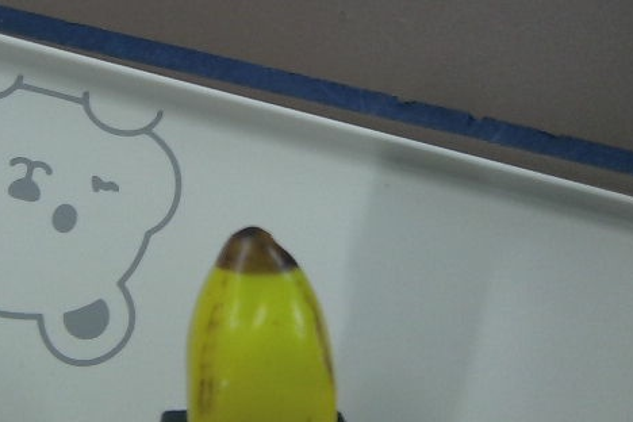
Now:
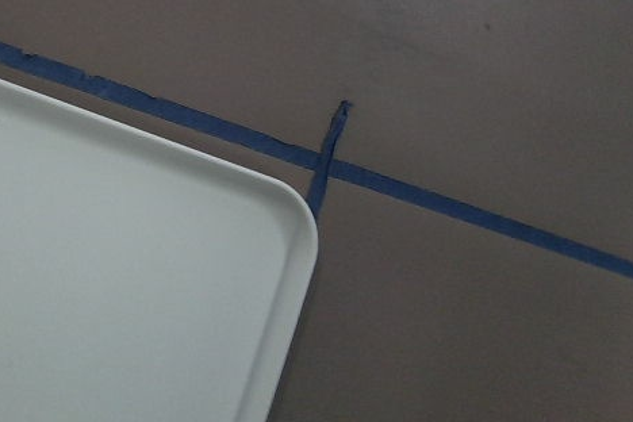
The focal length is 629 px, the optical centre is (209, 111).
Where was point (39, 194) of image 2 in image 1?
[444, 268]
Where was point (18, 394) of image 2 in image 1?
out of view
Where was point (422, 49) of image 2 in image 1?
out of view
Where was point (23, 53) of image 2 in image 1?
[400, 101]
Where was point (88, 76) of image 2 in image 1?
[476, 119]
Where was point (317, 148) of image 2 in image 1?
out of view
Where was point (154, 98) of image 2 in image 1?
[555, 136]
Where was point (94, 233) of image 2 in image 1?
[513, 310]
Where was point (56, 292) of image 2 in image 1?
[481, 387]
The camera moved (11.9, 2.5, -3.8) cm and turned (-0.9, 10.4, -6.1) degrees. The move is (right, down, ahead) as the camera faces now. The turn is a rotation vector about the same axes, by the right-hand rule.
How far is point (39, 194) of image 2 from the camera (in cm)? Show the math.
Match in image 1: (444, 268)
Lens distortion: small
With the camera's turn undone = (444, 268) rotated by (0.9, -10.4, 6.1) degrees = (304, 268)
Shift in x = 304 - 39 = 265 px
Pixels from centre = 304 - 209 = 95 px
Depth = (focal length * move right - pixels from centre * move ahead) / shift = (629 * 11.9 - 95 * (-3.8)) / 265 = (7485.1 - (-361)) / 265 = 7846.1 / 265 = 29.6 cm
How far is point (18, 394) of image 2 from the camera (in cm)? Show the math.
Match in image 1: out of view, so can't triangulate
Depth by eye: about 28.6 cm
